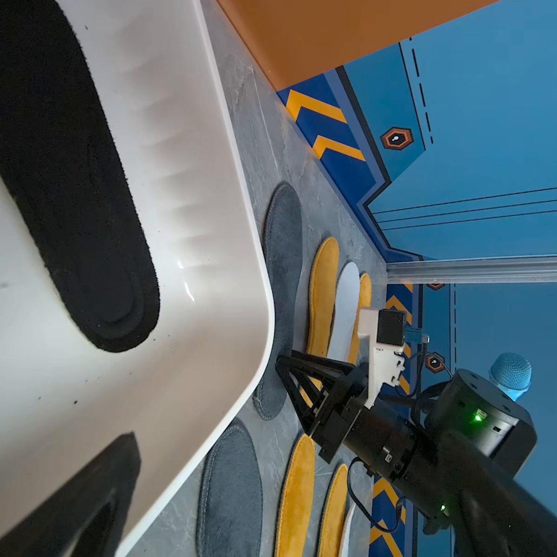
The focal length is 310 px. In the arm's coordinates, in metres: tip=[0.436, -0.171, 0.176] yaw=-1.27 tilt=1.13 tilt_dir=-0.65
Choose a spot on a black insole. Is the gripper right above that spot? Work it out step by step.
Black insole: at (2, 55)
Spot straight below the gripper: (51, 384)
Error right in the image ≈ -0.033 m
Error up in the image ≈ 0.156 m
Image right, in the arm's axes = (cos(yaw), sin(yaw)) = (cos(-1.27), sin(-1.27)) = (0.296, -0.955)
Image up, in the arm's axes = (-sin(yaw), cos(yaw)) = (0.955, 0.296)
Move = error right · image right + error up · image up = -0.033 · (0.296, -0.955) + 0.156 · (0.955, 0.296) = (0.139, 0.078) m
Target = tip + move = (0.436, -0.171) + (0.139, 0.078) = (0.575, -0.093) m
Distance to move = √(0.139² + 0.078²) = 0.159 m
Lined up (within 0.02 m)? 0.159 ≥ 0.02, so no
